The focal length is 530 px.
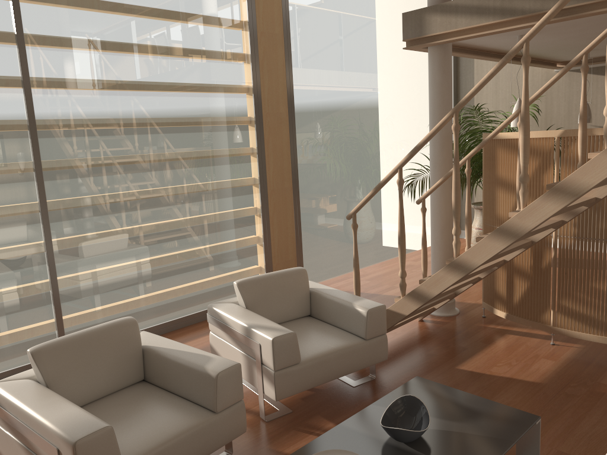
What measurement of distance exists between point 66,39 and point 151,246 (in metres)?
1.78

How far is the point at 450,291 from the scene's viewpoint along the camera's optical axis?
3949 mm

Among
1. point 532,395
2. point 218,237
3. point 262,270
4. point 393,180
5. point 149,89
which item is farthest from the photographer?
point 393,180

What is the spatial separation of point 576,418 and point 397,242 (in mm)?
4321

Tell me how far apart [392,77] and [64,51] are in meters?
4.20

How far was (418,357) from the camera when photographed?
3.98 m

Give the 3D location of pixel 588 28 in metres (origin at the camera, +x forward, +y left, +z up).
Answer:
(4.49, -2.43, 1.70)

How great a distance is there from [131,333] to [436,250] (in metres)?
2.89

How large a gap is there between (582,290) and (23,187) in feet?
13.7

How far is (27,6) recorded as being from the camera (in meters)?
3.78

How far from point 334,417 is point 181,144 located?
2777 millimetres

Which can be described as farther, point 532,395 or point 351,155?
point 351,155

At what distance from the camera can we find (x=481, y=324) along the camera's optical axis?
4586 millimetres

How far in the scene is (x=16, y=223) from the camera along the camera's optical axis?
3.87 metres

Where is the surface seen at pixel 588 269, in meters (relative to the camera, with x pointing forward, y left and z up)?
(3.80, -2.06, -0.30)

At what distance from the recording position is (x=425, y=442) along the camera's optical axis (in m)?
2.37

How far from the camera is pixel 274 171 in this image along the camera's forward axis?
18.2 ft

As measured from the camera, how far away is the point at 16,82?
3794 mm

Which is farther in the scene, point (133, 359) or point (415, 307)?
point (415, 307)

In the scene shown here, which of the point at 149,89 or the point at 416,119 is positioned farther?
the point at 416,119

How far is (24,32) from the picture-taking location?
12.4 feet

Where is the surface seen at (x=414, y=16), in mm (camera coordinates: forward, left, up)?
(4454, -937, 1791)

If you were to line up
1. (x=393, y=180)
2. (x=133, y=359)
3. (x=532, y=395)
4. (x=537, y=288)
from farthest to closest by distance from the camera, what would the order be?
(x=393, y=180), (x=537, y=288), (x=532, y=395), (x=133, y=359)
